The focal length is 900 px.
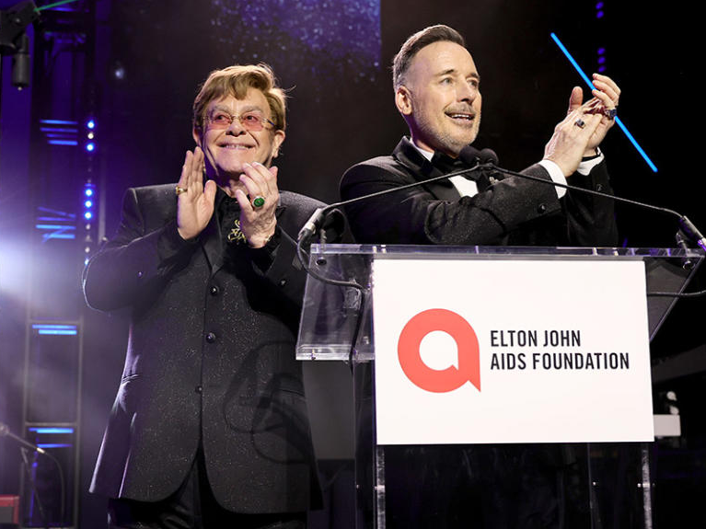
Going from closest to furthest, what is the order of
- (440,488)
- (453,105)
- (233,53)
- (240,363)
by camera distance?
(440,488) < (240,363) < (453,105) < (233,53)

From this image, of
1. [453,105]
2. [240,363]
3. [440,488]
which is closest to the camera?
[440,488]

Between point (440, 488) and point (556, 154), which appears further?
point (556, 154)

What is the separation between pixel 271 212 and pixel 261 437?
0.46 m

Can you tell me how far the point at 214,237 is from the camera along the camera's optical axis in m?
2.00

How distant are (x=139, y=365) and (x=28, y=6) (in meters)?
0.89

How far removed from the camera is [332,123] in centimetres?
492

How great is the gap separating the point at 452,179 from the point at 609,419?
896mm

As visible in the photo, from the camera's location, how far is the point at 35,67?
4909 mm

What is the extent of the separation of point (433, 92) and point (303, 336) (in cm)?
93

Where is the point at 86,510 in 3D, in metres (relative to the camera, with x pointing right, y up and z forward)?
(-1.49, -1.37, 5.00)

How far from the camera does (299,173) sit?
4891 millimetres

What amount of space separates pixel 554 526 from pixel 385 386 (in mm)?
364

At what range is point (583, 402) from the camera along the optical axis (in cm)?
144

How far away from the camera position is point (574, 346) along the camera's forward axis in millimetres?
1459

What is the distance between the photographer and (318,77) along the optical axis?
489 cm

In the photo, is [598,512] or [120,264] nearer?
[598,512]

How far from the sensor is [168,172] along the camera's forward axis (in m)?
4.72

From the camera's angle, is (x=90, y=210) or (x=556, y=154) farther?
(x=90, y=210)

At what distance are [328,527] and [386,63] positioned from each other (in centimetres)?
246

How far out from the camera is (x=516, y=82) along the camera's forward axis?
477cm

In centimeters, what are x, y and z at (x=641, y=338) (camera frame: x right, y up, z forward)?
(47, -12, 150)

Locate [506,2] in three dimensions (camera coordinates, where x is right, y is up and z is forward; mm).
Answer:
(802, 1370, 4717)
